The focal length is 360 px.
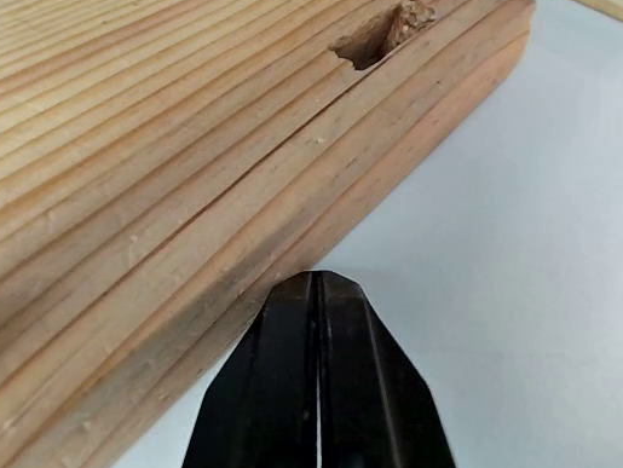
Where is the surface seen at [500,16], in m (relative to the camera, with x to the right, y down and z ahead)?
(0.062, -0.072, 0.127)

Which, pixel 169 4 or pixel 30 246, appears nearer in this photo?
pixel 30 246

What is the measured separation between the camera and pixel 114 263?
75 millimetres

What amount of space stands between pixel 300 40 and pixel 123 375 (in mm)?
101

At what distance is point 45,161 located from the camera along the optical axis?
8.5cm

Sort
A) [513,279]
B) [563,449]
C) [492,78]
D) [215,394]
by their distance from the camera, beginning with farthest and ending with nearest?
[492,78] → [513,279] → [563,449] → [215,394]

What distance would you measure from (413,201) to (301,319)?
0.209ft

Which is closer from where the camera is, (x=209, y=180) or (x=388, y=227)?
(x=209, y=180)

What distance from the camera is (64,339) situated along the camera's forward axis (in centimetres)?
6.7

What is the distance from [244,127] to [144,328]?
0.05 meters

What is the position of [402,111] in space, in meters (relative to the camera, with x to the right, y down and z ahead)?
(0.026, -0.034, 0.106)

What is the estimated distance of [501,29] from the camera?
0.12 metres

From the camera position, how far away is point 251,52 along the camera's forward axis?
10.9cm

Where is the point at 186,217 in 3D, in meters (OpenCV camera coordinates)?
(-0.028, -0.004, 0.082)

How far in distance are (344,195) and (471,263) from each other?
4.3 centimetres

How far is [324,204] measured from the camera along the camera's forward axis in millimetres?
97

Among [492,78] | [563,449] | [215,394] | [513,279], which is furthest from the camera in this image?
[492,78]

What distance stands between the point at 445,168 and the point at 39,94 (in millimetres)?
122

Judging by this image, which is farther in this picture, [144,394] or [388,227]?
[388,227]

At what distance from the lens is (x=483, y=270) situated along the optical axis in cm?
10.8

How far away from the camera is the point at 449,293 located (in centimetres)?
10.4

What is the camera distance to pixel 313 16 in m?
0.12
